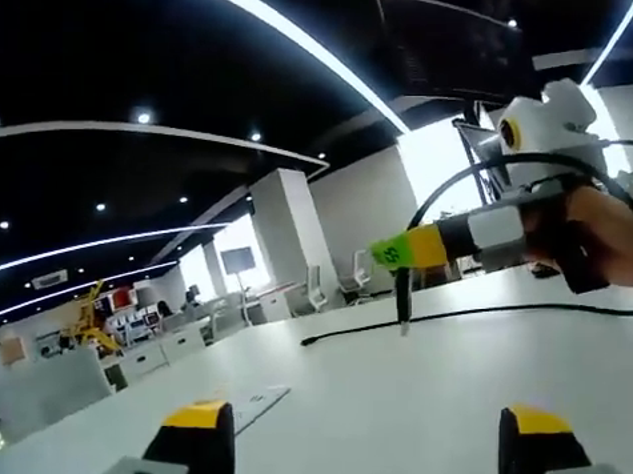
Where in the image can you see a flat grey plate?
(263, 404)

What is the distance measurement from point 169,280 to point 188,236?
1.382 m

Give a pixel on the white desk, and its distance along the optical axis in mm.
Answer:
(447, 400), 192 mm

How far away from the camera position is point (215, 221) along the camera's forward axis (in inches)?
243.68

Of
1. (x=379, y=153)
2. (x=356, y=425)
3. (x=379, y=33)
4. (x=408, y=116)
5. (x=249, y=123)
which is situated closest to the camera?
(x=356, y=425)

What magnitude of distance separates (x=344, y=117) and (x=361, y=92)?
1184mm

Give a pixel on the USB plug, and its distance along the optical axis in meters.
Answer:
(404, 304), 0.201 meters

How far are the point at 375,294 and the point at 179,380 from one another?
173.28 inches

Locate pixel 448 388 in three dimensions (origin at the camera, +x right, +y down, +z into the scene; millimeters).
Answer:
(119, 138, 210)

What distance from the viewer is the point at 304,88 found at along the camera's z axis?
3.021 m

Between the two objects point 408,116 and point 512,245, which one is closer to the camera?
point 512,245

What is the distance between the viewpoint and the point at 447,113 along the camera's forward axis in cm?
405.9

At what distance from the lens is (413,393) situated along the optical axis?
22.6cm

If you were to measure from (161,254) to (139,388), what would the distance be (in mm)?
6457

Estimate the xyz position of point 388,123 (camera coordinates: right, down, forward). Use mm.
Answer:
(1154, -1982, 4437)

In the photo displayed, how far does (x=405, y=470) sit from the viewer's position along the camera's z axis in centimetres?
12.9

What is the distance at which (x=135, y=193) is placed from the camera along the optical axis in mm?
3688

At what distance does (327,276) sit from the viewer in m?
4.546

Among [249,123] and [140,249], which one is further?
[140,249]

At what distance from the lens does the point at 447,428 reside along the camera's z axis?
156 millimetres
